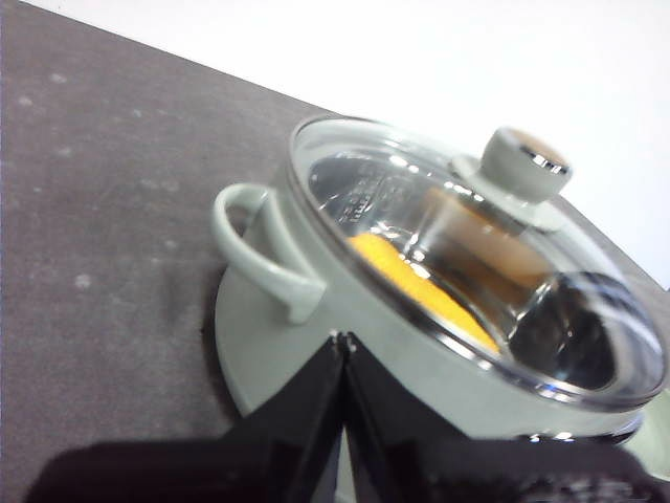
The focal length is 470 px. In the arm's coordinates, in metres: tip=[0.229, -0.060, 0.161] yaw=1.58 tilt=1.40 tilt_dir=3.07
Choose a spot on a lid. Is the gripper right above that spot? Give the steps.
Lid: at (561, 313)
Going straight down, the gripper lands: below the image
Error right in the image ≈ 0.184 m
Error up in the image ≈ 0.168 m
Image right, in the arm's axes = (cos(yaw), sin(yaw)) = (cos(1.58), sin(1.58)) = (-0.009, 1.000)
Image up, in the arm's axes = (-sin(yaw), cos(yaw)) = (-1.000, -0.009)
Move = error right × image right + error up × image up = 0.184 × (-0.009, 1.000) + 0.168 × (-1.000, -0.009) = (-0.170, 0.182) m
Target = tip + move = (0.229, -0.060) + (-0.170, 0.182) = (0.059, 0.122) m
Distance to move = √((-0.170)² + 0.182²) = 0.249 m
Lined up (within 0.02 m)? 0.249 ≥ 0.02, so no
